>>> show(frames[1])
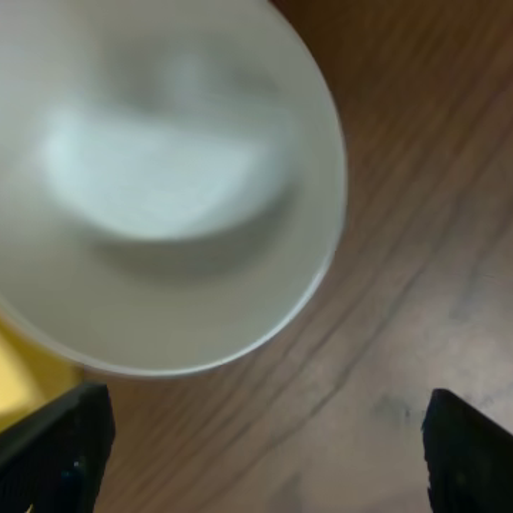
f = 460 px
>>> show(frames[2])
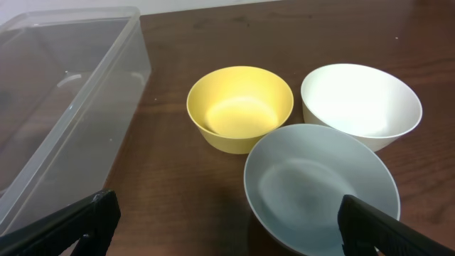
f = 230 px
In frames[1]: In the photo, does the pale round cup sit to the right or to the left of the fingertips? Left.
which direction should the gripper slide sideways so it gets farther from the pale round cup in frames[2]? Left.
